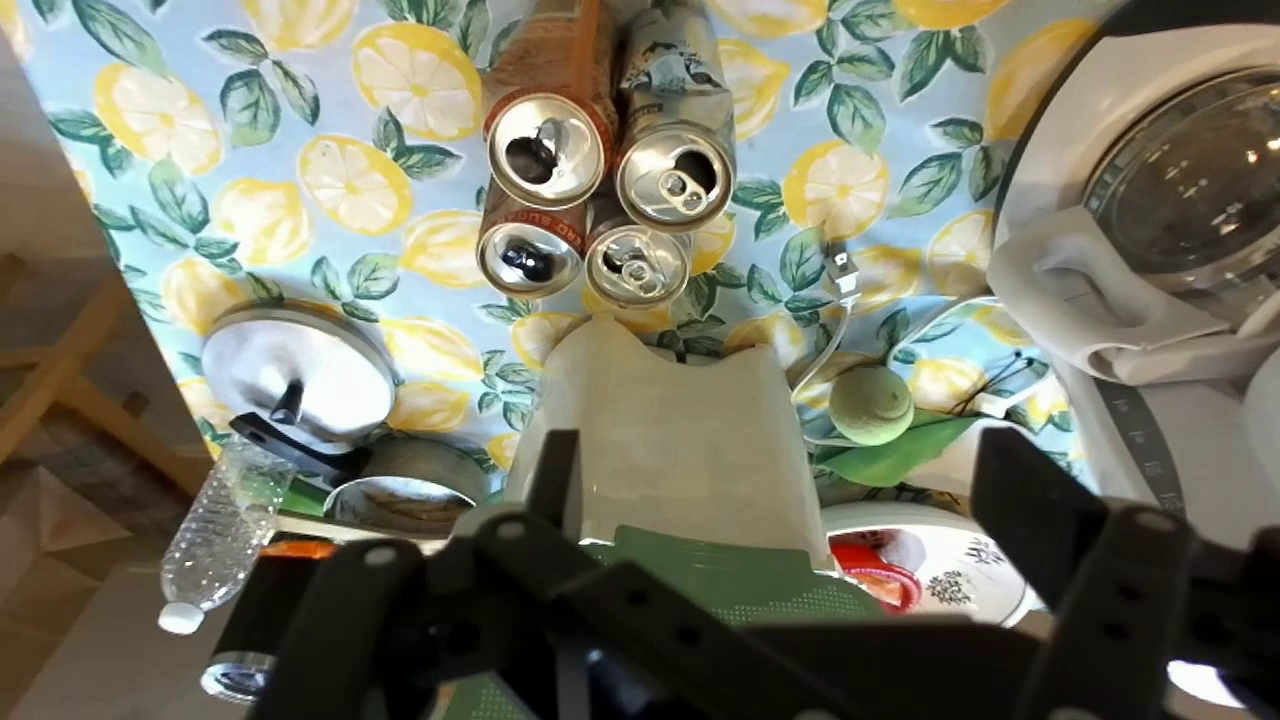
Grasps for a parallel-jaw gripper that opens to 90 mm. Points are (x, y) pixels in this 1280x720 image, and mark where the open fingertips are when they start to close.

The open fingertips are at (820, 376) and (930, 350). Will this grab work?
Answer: No

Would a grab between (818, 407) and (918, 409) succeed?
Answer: Yes

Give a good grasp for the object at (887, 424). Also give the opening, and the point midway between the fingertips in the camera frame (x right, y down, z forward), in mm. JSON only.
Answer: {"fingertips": [[817, 410], [922, 389]], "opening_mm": 90, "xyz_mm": [195, 30, 640]}

